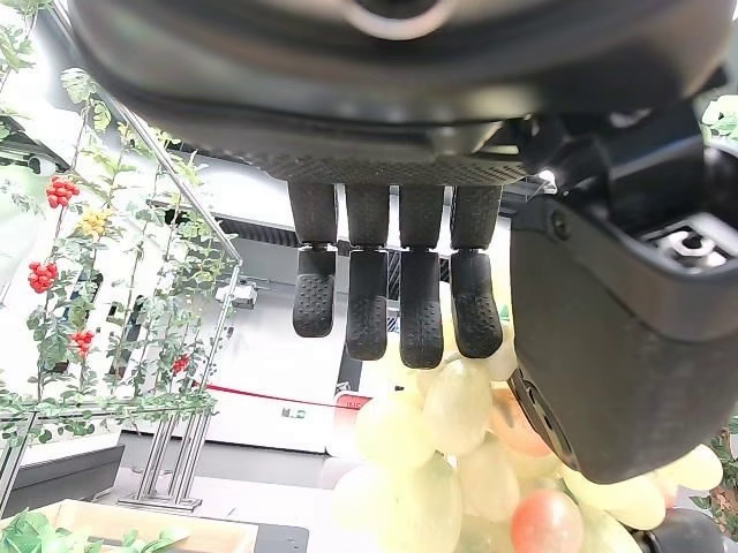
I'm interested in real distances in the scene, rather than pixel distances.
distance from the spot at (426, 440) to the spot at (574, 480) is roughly 50 millimetres
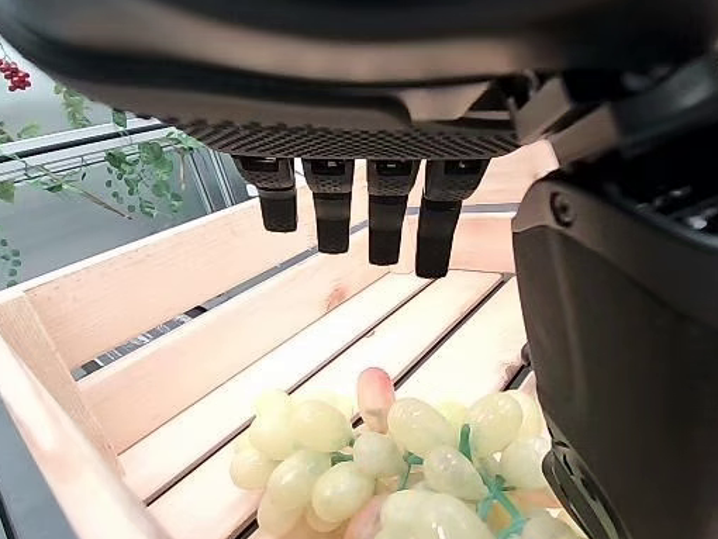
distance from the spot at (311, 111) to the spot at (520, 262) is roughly 47 millimetres
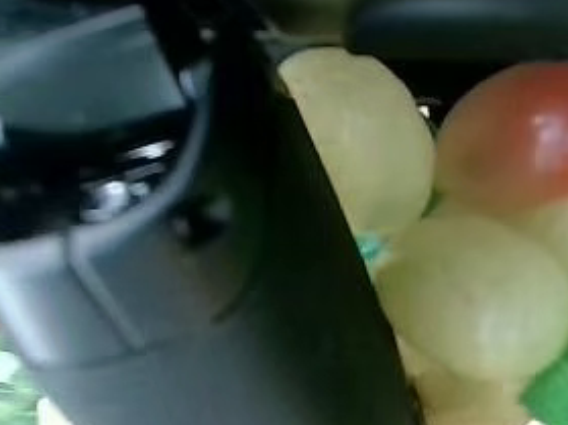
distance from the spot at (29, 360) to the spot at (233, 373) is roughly 20 millimetres
